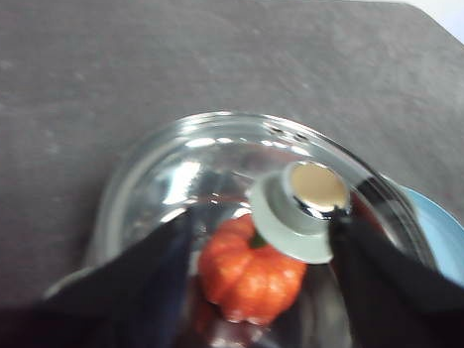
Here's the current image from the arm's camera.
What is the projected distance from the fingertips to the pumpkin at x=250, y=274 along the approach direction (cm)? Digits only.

13.5

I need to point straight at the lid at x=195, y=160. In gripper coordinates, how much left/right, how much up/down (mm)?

52 left, 74 down

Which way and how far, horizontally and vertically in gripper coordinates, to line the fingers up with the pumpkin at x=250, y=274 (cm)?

0.8 left, 12.5 down

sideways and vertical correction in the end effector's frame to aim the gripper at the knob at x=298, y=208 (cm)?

2.1 right, 6.2 down

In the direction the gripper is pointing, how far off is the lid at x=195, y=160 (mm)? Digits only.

209

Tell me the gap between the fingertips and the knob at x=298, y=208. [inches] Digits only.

5.1

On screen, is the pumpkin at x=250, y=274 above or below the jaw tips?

below

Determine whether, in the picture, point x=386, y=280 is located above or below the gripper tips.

below

